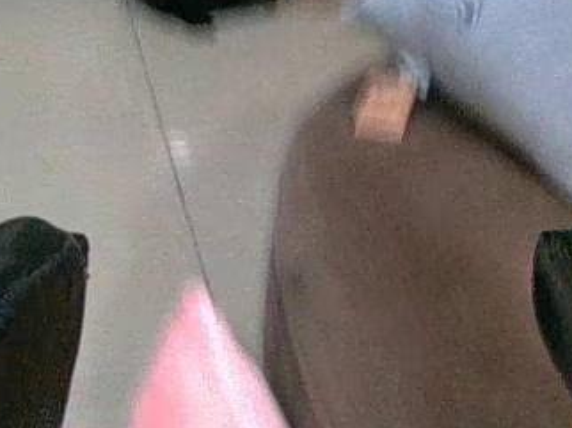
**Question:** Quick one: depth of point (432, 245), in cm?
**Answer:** Its depth is about 48.0 cm.

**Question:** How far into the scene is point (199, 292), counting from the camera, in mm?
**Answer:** About 463 mm from the camera.

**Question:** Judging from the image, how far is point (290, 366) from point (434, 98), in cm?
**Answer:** I'd say 25.6 cm.

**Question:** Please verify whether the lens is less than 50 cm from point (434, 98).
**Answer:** Nope.

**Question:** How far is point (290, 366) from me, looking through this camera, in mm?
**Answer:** I'd estimate 502 mm.

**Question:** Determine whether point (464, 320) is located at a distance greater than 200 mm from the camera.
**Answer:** Yep.

